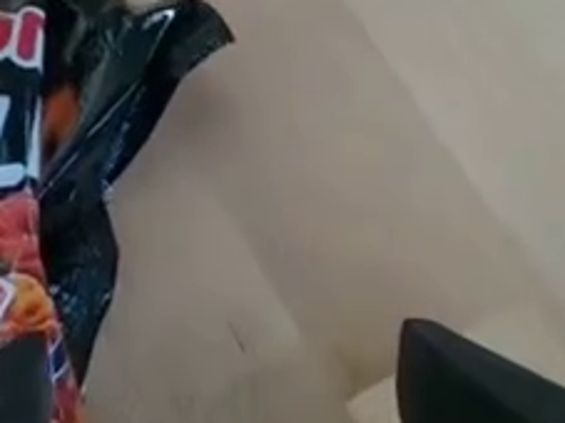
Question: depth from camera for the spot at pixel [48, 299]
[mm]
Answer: It's roughly 132 mm from the lens.

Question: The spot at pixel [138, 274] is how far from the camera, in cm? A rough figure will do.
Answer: Looks like 17 cm.

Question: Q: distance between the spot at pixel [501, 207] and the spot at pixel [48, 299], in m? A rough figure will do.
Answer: Somewhere around 0.10 m.

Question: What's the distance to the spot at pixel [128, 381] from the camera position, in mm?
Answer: Roughly 169 mm from the viewpoint.

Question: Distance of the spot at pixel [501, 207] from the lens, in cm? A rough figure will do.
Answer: 18 cm or so.

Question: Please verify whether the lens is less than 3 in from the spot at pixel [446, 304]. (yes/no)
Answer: no

